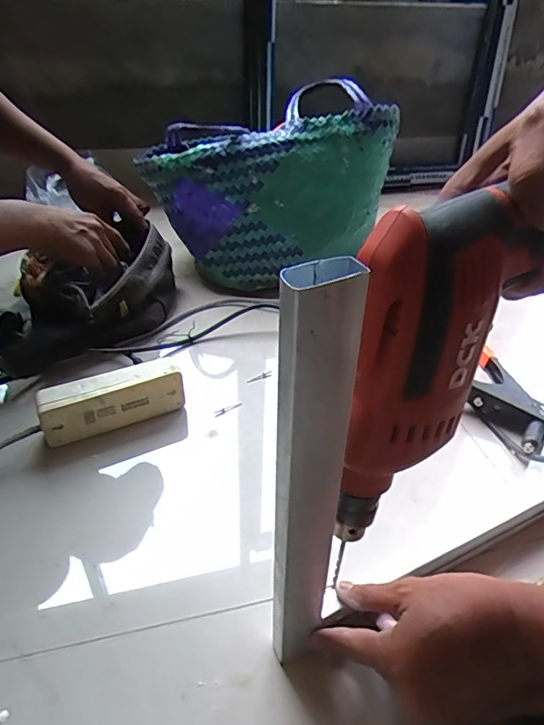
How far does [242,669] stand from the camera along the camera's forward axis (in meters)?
0.371

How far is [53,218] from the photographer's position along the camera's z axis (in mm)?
652

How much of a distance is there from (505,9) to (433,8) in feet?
0.983

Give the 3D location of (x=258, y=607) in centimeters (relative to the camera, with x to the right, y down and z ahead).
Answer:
(-1.1, 20.5, 40.7)

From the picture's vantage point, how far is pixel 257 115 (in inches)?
44.85

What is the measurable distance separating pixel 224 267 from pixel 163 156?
0.686 feet

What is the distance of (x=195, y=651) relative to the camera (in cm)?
38.0

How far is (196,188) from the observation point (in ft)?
2.610

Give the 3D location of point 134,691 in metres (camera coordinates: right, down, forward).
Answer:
(-0.101, 0.242, 0.359)

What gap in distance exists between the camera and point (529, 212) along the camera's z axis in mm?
243

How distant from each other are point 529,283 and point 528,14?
136.4 centimetres

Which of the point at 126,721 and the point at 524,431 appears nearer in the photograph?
the point at 126,721

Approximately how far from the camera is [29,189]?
105.4 centimetres

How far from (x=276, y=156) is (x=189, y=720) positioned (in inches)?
29.24

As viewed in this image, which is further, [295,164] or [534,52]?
[534,52]

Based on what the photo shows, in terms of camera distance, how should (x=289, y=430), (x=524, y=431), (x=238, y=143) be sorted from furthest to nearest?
(x=238, y=143)
(x=524, y=431)
(x=289, y=430)

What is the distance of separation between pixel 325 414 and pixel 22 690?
32.1 centimetres

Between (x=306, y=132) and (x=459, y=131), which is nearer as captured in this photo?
(x=306, y=132)

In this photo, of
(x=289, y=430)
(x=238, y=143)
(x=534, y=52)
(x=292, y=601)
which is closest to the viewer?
(x=289, y=430)

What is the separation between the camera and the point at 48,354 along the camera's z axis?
24.83 inches

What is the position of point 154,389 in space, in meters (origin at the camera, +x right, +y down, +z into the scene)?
(-0.136, 0.031, 0.568)

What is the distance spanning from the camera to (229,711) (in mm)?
350

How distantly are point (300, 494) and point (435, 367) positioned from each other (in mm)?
98
